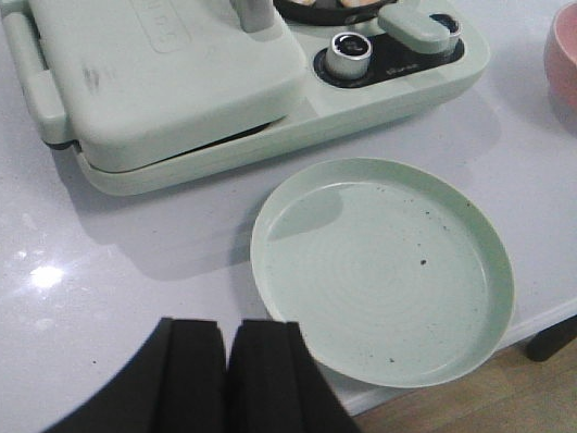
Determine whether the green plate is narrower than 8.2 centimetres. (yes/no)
no
